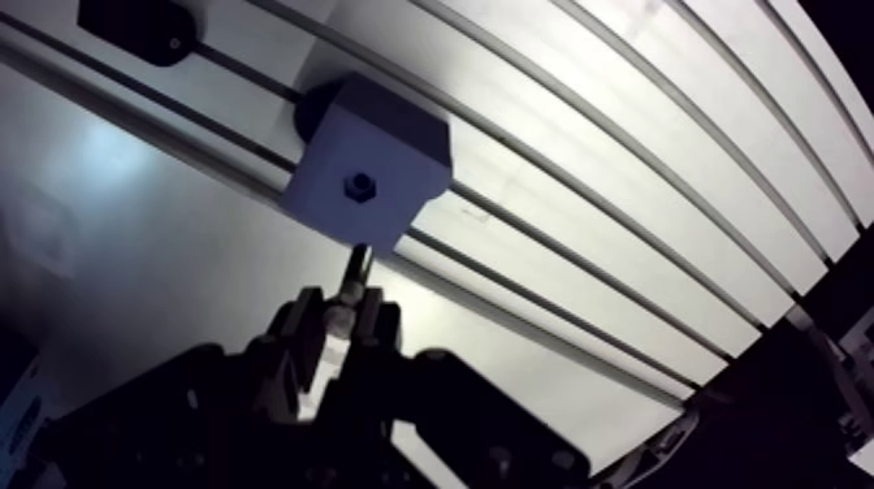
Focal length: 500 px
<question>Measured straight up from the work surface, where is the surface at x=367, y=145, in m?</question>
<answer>0.065</answer>
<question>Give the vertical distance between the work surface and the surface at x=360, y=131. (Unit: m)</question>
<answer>0.065</answer>
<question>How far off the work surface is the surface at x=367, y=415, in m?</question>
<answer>0.252</answer>
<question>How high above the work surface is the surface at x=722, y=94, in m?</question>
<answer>0.000</answer>
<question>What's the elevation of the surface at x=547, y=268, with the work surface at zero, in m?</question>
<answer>0.000</answer>
